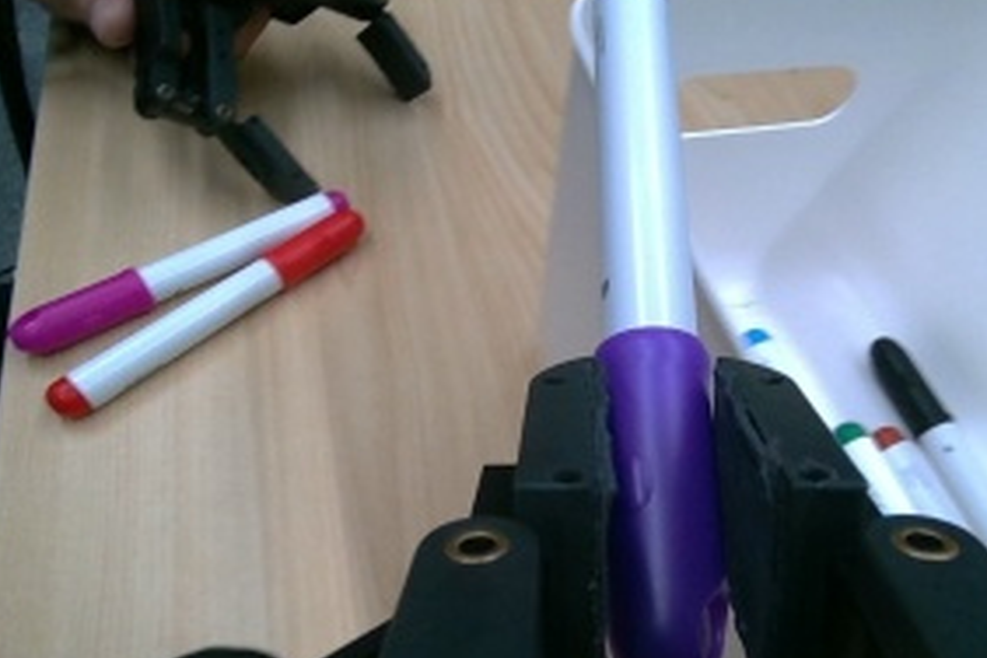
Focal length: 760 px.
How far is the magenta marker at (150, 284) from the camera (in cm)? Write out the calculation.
Actual size ≈ 13.2 cm
Edges: (16, 342), (344, 202)
Size in the image = √((344 − 16)² + (342 − 202)²) = 357 px
Depth = focal length × actual size / size in the image = 760 × 13.2 / 357 = 28.1 cm
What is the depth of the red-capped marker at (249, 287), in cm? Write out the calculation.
Actual size ≈ 13.4 cm
Edges: (55, 407), (362, 218)
Size in the image = √((362 − 55)² + (407 − 218)²) = 361 px
Depth = focal length × actual size / size in the image = 760 × 13.4 / 361 = 28.2 cm
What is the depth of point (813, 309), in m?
0.349
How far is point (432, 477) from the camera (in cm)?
27.8
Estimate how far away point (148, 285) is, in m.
0.290
